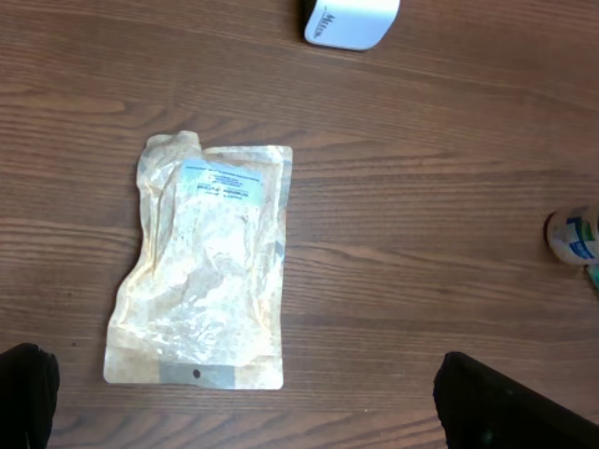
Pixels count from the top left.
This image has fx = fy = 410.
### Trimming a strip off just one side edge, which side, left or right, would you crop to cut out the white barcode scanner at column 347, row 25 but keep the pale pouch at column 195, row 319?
right

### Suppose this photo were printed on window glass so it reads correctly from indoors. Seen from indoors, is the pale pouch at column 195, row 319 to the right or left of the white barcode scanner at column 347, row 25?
left

